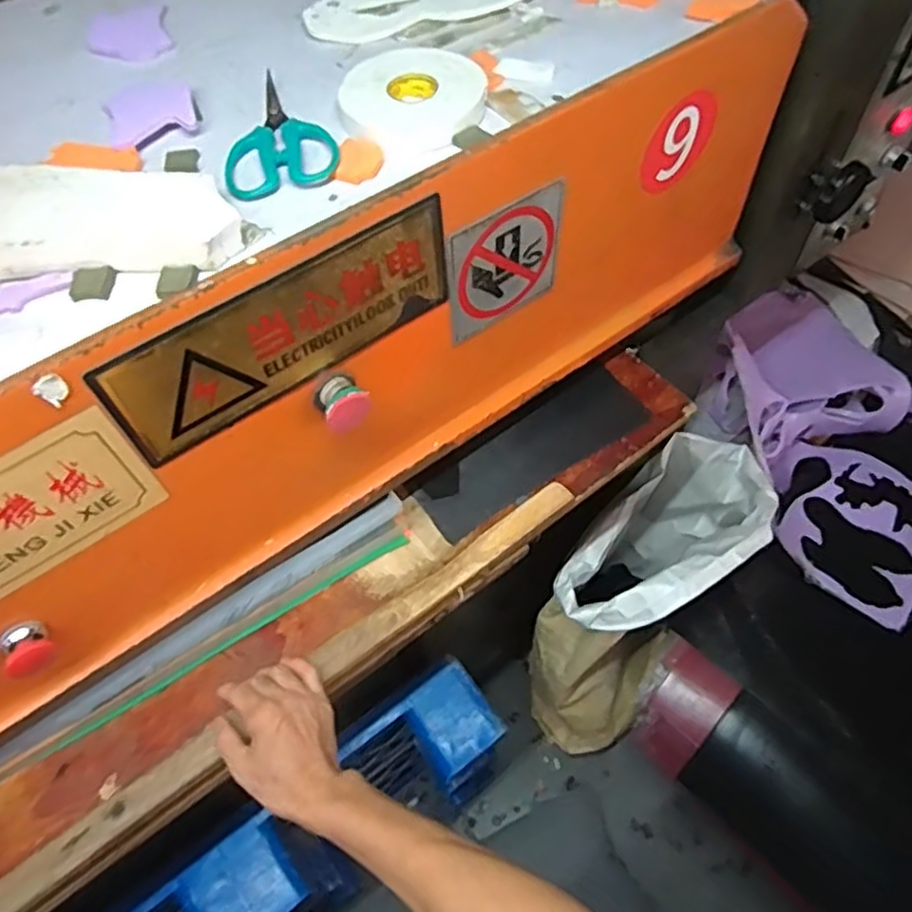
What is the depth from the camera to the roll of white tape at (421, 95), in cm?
55.8
